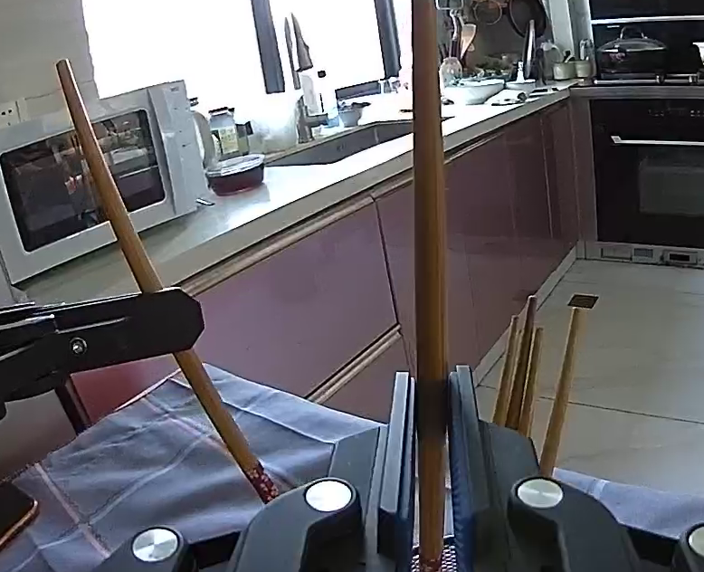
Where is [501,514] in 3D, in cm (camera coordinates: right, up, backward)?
(2.2, -3.5, -7.8)

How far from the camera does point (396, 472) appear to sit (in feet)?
0.284

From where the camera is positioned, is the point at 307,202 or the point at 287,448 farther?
the point at 307,202

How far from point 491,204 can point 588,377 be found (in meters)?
0.622

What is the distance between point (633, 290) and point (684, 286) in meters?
0.216

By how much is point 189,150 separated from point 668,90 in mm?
1788

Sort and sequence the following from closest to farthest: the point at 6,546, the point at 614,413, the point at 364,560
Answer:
1. the point at 364,560
2. the point at 6,546
3. the point at 614,413

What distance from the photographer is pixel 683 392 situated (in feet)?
4.616

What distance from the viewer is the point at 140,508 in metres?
0.425

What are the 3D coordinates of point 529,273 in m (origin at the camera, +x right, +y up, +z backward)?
(0.639, 0.041, -1.934)

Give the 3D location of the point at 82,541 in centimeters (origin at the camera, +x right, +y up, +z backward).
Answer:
(-23.3, -21.5, -39.5)

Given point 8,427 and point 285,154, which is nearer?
point 8,427

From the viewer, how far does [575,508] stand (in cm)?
7.4

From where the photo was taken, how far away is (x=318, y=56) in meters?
2.005

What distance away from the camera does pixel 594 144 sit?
6.902 ft

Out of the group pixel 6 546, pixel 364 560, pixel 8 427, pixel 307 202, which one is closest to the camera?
pixel 364 560

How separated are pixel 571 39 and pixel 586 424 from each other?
191.5 centimetres

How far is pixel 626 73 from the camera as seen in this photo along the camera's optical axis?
2005 mm

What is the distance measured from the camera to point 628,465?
123.3 centimetres

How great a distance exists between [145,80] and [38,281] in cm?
82.3

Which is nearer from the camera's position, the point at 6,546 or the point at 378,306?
the point at 6,546

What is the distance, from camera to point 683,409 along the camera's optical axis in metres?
1.348

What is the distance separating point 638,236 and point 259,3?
1796mm
